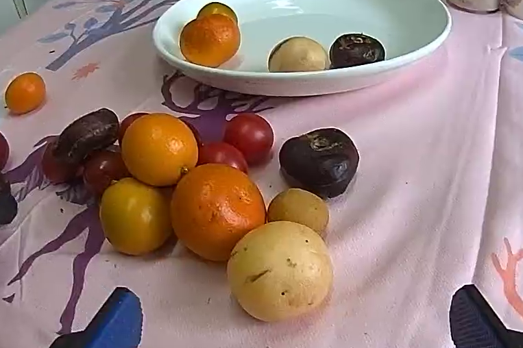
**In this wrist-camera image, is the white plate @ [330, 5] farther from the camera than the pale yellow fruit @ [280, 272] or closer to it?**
farther

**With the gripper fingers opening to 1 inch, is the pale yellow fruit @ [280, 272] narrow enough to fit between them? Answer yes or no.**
no

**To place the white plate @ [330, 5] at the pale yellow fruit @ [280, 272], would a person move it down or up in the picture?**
down

